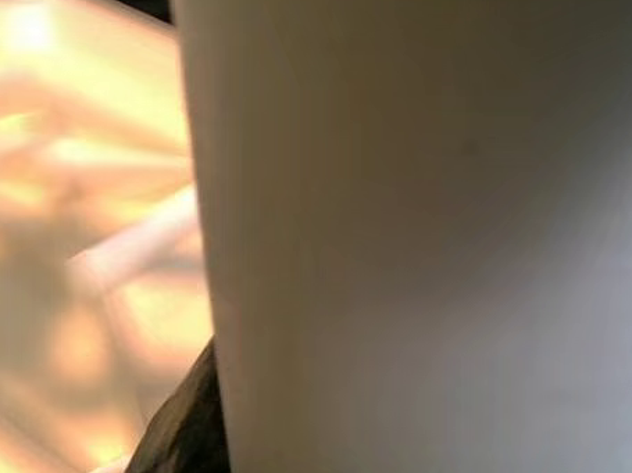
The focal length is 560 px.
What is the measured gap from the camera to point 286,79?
3.8cm

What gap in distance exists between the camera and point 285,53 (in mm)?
38

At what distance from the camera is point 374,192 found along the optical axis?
0.036 metres

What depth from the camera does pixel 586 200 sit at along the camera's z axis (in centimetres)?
3.8

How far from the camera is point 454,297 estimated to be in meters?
0.041

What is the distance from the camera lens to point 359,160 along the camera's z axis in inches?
1.42

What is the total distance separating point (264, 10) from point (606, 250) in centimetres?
3.0

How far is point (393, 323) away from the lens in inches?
1.60

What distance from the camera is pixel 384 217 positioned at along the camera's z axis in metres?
0.037

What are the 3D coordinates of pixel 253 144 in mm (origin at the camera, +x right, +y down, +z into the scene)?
(-5, -7, 43)

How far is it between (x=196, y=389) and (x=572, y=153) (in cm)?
5.1

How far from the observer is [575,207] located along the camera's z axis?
0.127ft

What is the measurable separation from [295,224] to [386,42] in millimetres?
14

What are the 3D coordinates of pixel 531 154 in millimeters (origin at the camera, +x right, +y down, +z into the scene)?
(14, -5, 37)

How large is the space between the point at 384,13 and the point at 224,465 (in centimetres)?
5.0

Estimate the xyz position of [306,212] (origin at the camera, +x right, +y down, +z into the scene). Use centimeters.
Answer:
(-0.1, -0.2, 4.0)
